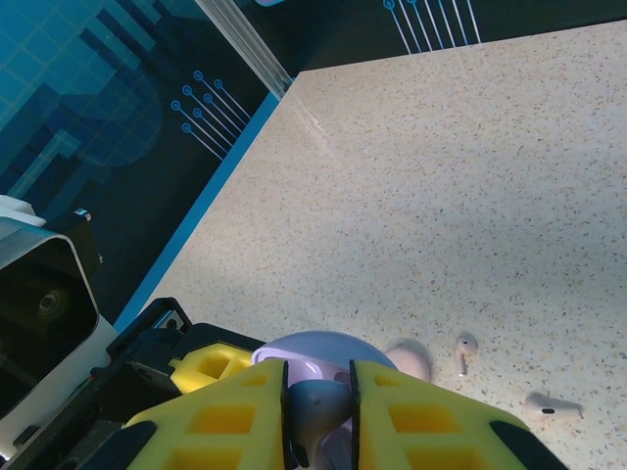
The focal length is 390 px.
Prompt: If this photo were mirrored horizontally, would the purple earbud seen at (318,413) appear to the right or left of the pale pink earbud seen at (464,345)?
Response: right

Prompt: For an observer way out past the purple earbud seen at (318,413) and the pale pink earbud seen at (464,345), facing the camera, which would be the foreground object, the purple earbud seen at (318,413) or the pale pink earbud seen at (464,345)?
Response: the pale pink earbud

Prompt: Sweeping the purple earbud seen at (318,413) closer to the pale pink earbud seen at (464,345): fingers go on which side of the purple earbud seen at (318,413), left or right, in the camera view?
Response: left

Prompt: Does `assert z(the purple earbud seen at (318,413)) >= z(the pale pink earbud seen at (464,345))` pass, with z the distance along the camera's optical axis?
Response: no

